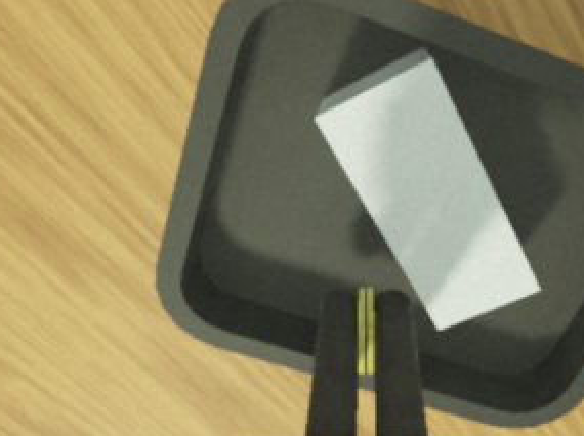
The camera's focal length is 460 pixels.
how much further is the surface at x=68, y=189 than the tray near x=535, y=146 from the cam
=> About 3.6 cm.
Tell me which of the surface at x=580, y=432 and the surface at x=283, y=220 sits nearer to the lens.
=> The surface at x=283, y=220.
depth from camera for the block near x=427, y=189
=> About 11.1 cm.
